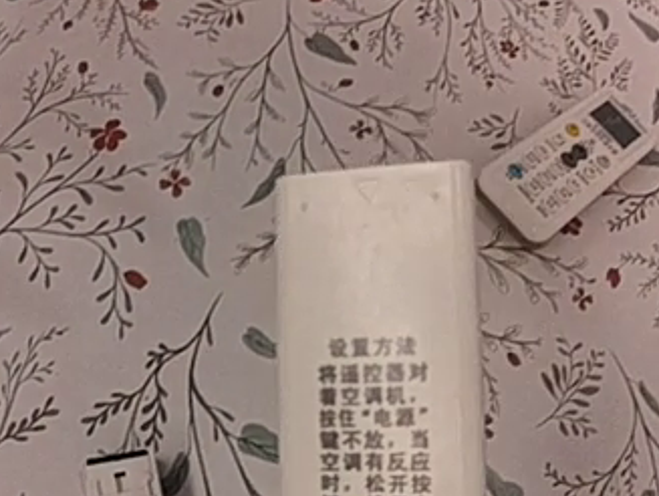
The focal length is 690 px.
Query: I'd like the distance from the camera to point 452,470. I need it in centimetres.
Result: Somewhere near 8.5 centimetres.
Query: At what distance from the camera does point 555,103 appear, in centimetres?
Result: I'd estimate 40.4 centimetres.
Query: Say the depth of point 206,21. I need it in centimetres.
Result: The depth is 38.5 centimetres.
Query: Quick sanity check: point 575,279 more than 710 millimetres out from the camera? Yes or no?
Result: no
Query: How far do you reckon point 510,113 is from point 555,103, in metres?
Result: Best guess: 0.036 metres.
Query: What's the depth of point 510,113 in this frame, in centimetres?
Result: Its depth is about 39.2 centimetres.
